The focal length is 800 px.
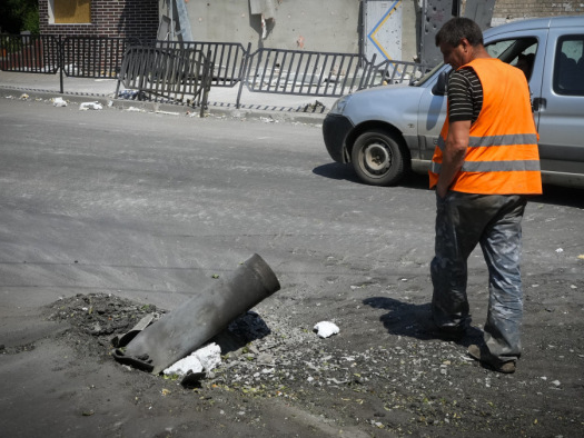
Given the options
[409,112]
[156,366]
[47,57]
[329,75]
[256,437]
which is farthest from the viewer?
[47,57]

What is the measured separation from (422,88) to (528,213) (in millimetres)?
1877

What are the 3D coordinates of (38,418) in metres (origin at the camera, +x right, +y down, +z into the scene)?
(-1.19, 0.93, 3.79)

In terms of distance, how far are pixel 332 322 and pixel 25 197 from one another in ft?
14.9

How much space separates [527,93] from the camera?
4462mm

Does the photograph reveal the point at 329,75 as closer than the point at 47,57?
Yes

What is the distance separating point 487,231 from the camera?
4.49 meters

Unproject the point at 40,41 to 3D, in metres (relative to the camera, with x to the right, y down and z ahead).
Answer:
(-6.39, -4.51, 20.59)

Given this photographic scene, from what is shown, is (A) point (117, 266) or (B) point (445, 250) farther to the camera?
(A) point (117, 266)

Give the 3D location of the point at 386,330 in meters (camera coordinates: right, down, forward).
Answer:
(0.60, 0.71, 5.09)

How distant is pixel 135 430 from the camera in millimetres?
3695

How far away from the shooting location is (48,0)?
2484 cm

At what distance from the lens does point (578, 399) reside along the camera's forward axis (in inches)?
161

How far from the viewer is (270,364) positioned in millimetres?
4564

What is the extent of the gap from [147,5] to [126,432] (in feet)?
71.9

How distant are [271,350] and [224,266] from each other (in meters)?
1.81

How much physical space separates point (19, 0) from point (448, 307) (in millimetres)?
37090

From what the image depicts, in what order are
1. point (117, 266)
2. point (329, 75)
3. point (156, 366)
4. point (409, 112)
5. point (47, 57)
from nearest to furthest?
point (156, 366)
point (117, 266)
point (409, 112)
point (329, 75)
point (47, 57)

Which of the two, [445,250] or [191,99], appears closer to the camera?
[445,250]

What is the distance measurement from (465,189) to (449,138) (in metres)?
0.30

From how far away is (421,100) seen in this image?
8883 millimetres

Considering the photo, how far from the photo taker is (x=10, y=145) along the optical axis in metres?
11.6

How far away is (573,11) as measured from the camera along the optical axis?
16.8m
